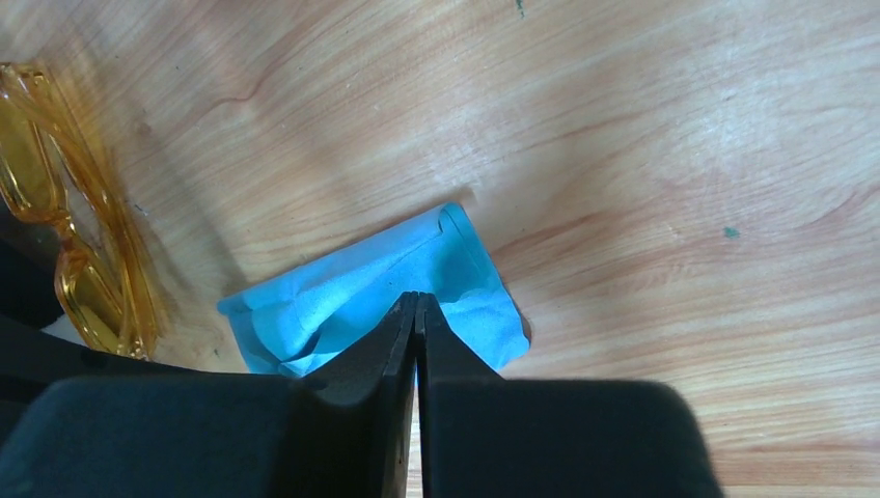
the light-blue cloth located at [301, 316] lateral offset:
Left: 5.1 cm
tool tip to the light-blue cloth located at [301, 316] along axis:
1.7 cm
